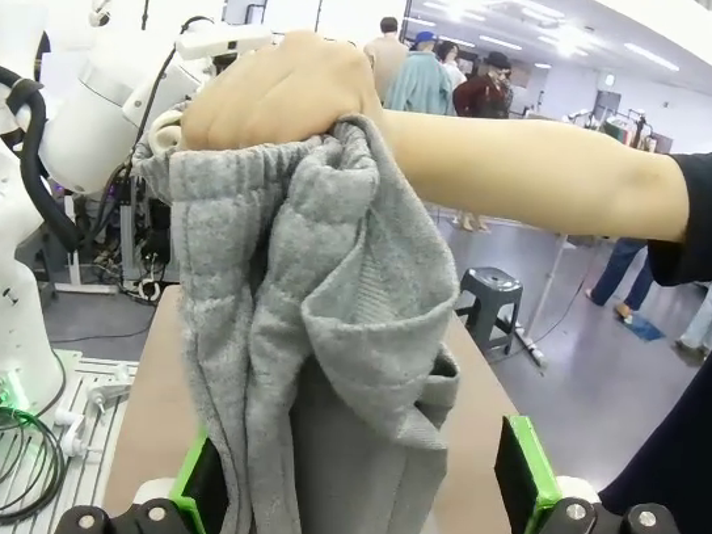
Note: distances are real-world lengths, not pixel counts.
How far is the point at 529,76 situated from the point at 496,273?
5.091 meters

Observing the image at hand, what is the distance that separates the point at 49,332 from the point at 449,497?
2210mm

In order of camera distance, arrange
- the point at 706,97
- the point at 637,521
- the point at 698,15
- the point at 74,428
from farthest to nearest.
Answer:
the point at 706,97 → the point at 698,15 → the point at 74,428 → the point at 637,521

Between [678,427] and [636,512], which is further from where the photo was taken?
[678,427]

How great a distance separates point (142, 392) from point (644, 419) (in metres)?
2.425

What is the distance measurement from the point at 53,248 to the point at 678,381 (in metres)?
3.843

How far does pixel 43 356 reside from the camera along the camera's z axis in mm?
709

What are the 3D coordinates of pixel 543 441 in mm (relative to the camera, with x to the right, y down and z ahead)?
(828, 764, 1884)

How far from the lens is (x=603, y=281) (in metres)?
3.154

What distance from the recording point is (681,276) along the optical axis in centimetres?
36.9

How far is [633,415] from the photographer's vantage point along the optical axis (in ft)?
6.917

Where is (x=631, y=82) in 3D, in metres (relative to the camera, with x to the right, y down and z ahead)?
(4.083, -2.833, 5.901)

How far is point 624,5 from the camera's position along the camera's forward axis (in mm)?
3542

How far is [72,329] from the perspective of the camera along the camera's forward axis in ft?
6.752

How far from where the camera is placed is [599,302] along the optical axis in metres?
3.225

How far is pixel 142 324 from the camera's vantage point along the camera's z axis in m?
2.193

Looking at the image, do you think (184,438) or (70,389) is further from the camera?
(70,389)

